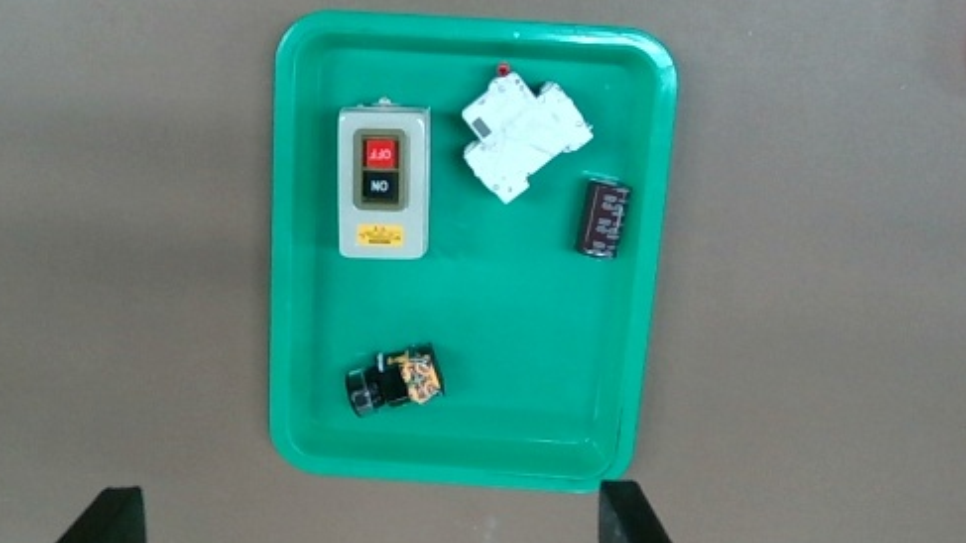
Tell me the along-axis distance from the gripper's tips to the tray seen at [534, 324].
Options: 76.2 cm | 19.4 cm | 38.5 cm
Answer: 38.5 cm
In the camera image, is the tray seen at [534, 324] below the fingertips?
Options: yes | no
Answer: no
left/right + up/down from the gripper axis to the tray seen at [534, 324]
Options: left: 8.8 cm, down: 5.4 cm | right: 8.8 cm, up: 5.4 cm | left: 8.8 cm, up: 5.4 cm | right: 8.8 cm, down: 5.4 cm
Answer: right: 8.8 cm, down: 5.4 cm
